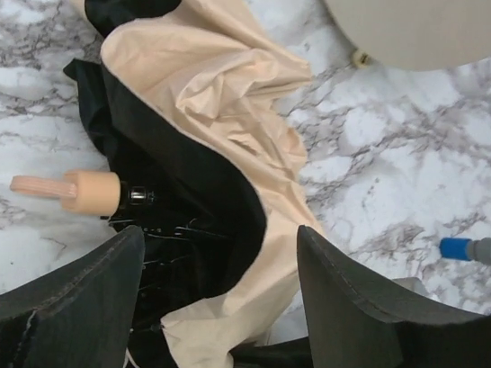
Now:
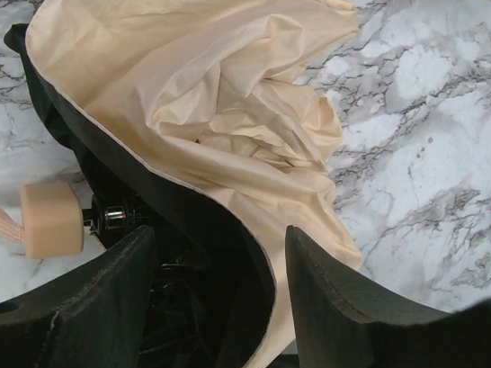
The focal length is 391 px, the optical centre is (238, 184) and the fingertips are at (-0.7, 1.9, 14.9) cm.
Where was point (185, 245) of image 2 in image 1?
[192, 215]
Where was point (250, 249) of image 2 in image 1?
[251, 205]
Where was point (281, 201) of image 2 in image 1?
[264, 191]
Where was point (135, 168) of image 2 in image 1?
[167, 134]
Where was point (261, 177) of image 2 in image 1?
[250, 162]
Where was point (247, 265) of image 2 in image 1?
[248, 223]
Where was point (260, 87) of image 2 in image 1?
[247, 100]
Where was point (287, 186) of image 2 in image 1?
[268, 174]
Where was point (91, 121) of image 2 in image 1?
[141, 99]
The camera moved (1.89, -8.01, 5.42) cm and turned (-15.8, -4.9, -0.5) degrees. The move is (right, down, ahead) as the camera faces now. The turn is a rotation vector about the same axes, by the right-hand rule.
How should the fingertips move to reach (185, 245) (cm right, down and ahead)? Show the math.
Match in image 1: (192, 215)
Lens distortion: small
Without the rotation = (192, 215) rotated by (15.8, 4.9, 0.5) degrees = (226, 106)
Shift in y = 106 - 245 = -139 px
Pixels from centre = 106 - 184 = -78 px
Depth = (focal length × move down - pixels from centre × move ahead) / shift = (391 × (-8.01) - (-78) × 5.42) / (-139) = (-3131.91 - (-422.76)) / (-139) = -2709.15 / (-139) = 19.5 cm
Right of the camera = (x - centre x) × depth / focal length = (185 - 238) × 19.5 / 391 = -2.6 cm
Down from the camera = (y - centre y) × depth / focal length = (245 - 184) × 19.5 / 391 = 3.0 cm
Offset = (right, down, depth) - fingertips = (-2.6, 3.0, 19.5) - (-0.7, 1.9, 14.9) = (-1.9, 1.1, 4.6) cm
Between the fingers? no
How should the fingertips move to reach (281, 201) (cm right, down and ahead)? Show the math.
Match in image 1: (264, 191)
Lens distortion: small
Without the rotation = (264, 191) rotated by (15.8, 4.9, 0.5) degrees = (300, 81)
Shift in y = 81 - 201 = -120 px
Pixels from centre = 81 - 184 = -103 px
Depth = (focal length × move down - pixels from centre × move ahead) / shift = (391 × (-8.01) - (-103) × 5.42) / (-120) = (-3131.91 - (-558.26)) / (-120) = -2573.65 / (-120) = 21.4 cm
Right of the camera = (x - centre x) × depth / focal length = (281 - 238) × 21.4 / 391 = 2.4 cm
Down from the camera = (y - centre y) × depth / focal length = (201 - 184) × 21.4 / 391 = 0.9 cm
Offset = (right, down, depth) - fingertips = (2.4, 0.9, 21.4) - (-0.7, 1.9, 14.9) = (3.1, -1.0, 6.5) cm
Between the fingers? no
